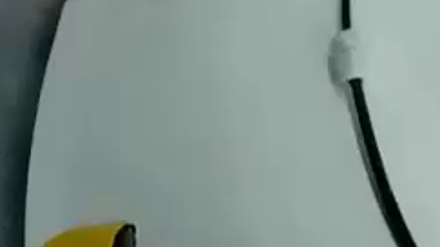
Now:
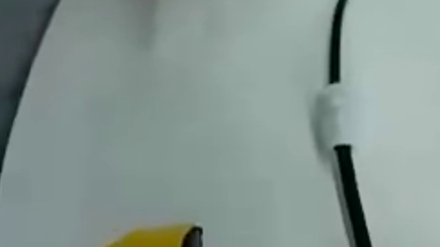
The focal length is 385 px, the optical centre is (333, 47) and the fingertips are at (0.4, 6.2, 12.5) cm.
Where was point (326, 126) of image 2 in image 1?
[341, 63]
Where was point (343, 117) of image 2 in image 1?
[355, 56]
